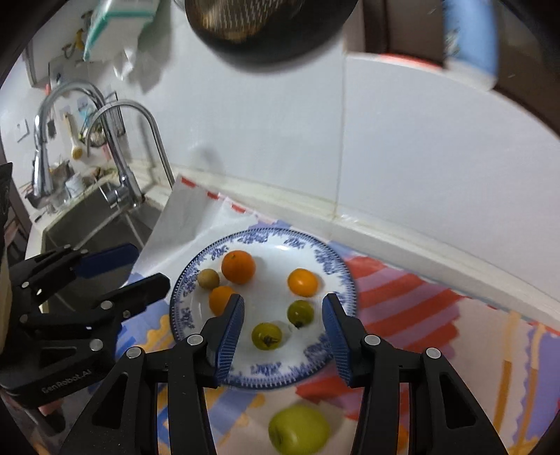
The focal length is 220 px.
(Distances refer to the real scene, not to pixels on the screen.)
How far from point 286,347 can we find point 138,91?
0.593 m

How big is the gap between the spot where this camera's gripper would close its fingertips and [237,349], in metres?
0.112

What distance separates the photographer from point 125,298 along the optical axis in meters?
0.092

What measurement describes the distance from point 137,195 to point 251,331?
1.550 ft

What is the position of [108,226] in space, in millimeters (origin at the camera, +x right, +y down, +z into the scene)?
(-458, -39, 430)

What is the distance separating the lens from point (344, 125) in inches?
7.82

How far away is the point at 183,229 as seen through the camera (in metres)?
0.319

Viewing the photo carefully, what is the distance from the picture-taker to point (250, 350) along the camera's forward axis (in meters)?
0.196

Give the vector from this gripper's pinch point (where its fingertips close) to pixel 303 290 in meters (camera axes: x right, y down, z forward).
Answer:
(0.021, 0.017, 0.101)

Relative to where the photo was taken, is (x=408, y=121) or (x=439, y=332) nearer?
(x=408, y=121)

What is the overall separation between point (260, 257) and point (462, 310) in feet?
0.939

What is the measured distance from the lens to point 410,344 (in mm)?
186

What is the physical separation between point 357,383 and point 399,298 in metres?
0.200

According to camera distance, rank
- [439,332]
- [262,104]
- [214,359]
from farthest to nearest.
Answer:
1. [262,104]
2. [439,332]
3. [214,359]

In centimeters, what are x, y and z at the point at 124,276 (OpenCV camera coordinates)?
(-28.9, 6.5, 31.2)

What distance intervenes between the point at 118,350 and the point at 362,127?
0.384 meters

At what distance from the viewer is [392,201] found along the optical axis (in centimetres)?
22.3

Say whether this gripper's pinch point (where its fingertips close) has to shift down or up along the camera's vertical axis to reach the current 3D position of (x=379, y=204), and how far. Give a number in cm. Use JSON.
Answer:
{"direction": "up", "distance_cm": 8.0}

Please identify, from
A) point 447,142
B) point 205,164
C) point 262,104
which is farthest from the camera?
point 205,164

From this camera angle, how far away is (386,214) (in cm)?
23.7

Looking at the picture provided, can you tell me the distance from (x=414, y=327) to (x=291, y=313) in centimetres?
14.4

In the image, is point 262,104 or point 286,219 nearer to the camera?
point 262,104

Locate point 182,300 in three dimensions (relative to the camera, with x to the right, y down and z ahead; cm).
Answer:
(-12.2, 7.2, 23.3)

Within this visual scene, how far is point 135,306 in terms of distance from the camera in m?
0.095

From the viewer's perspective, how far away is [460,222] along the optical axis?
0.595ft

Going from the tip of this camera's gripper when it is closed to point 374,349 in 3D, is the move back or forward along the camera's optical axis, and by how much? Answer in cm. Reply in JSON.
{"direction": "back", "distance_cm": 6.2}

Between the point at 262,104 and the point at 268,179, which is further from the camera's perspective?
the point at 268,179
